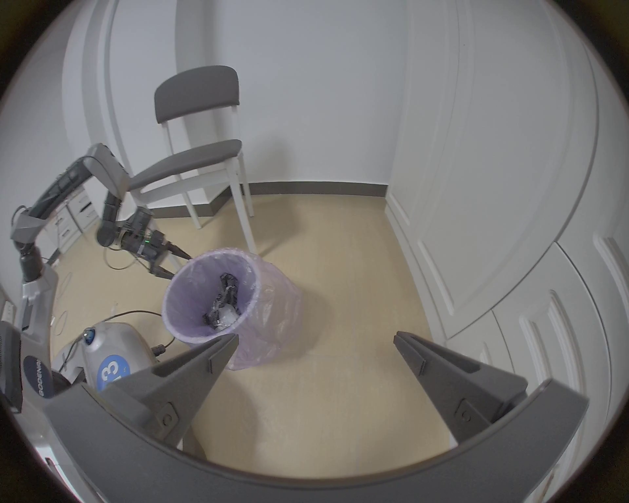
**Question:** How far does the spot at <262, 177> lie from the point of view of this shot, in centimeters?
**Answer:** 107.2 cm from the camera.

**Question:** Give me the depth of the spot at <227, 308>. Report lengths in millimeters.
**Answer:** That's 387 mm.

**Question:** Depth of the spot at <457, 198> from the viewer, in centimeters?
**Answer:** It's roughly 35.5 cm from the lens.

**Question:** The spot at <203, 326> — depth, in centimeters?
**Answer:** Close to 35.9 cm.

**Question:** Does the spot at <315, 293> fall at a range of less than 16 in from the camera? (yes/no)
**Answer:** No

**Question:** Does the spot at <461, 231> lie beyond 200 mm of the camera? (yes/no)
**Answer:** Yes

